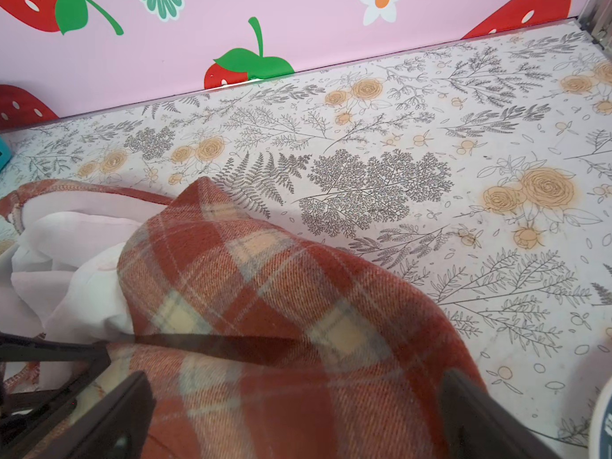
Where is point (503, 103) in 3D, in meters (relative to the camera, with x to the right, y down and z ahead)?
(0.216, -0.130, 0.331)

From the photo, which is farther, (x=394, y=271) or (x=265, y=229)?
(x=394, y=271)

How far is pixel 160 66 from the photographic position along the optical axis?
0.450 m

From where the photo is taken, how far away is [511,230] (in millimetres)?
263

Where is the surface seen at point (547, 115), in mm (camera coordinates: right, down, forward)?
(249, -111, 313)

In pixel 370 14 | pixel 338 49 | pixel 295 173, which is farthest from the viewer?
pixel 338 49

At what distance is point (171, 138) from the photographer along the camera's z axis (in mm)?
408

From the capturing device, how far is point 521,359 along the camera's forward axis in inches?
8.58

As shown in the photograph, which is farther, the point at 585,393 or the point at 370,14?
the point at 370,14

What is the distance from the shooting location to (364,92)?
38.0 cm

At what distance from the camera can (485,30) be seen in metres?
0.418

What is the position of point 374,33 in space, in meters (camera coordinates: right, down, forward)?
(0.095, -0.259, 0.416)

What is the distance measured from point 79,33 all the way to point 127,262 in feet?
1.269

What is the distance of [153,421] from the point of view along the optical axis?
0.639ft

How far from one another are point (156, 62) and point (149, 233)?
0.337 meters

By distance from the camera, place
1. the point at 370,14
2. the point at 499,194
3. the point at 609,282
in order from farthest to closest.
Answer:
the point at 370,14 → the point at 499,194 → the point at 609,282

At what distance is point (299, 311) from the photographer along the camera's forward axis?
0.617ft

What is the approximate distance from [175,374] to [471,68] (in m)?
0.433

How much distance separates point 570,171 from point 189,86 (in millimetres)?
506

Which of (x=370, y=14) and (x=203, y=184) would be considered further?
(x=370, y=14)

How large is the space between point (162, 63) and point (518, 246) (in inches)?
20.09

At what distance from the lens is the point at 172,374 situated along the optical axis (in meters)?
0.205

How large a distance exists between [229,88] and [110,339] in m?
0.348
